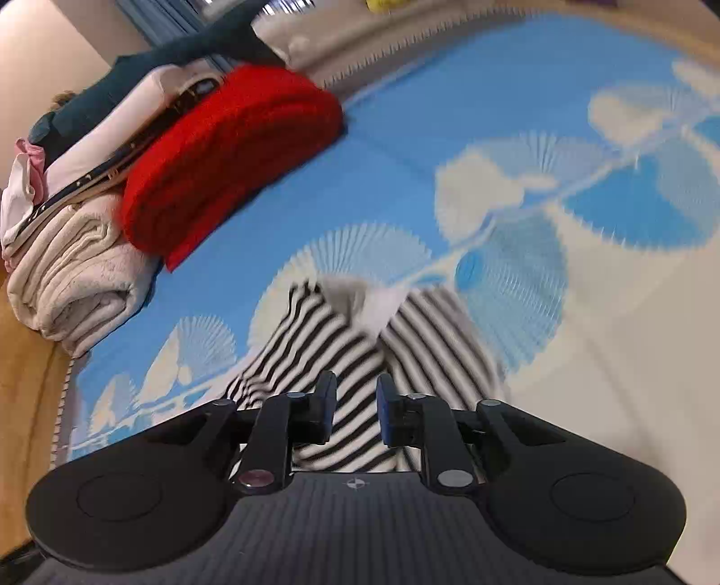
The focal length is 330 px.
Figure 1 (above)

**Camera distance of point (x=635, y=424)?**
Close to 18.7 cm.

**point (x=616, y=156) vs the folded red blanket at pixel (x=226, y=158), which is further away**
The folded red blanket at pixel (x=226, y=158).

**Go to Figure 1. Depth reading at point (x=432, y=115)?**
About 56.2 cm.

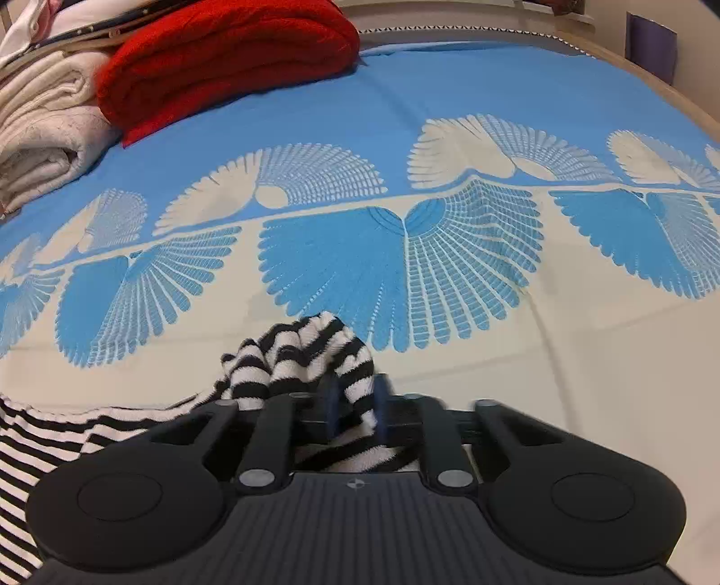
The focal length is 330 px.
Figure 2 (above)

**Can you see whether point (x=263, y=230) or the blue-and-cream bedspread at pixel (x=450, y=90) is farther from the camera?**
The blue-and-cream bedspread at pixel (x=450, y=90) is the more distant one.

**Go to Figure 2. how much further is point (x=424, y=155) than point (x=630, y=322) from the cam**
Close to 15.0 cm.

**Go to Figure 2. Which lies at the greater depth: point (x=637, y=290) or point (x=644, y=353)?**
It would be point (x=637, y=290).

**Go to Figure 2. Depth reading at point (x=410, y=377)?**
Depth: 20.2 cm.

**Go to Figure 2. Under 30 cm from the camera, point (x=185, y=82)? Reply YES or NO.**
NO.

